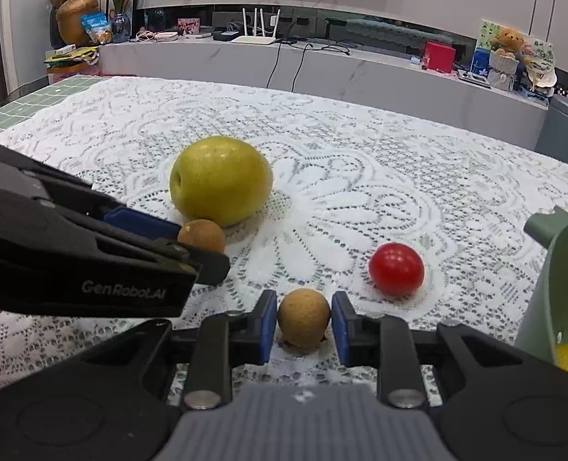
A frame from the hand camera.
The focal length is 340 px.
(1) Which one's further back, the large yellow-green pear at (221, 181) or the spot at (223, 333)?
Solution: The large yellow-green pear at (221, 181).
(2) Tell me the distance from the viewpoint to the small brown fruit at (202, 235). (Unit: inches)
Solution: 7.5 inches.
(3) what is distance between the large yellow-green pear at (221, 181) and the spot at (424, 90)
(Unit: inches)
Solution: 53.6 inches.
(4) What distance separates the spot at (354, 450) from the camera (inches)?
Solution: 1.7 inches.
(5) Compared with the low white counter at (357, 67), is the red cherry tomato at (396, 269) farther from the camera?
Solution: No.
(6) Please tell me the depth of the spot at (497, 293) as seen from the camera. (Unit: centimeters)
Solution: 19.0 centimeters.
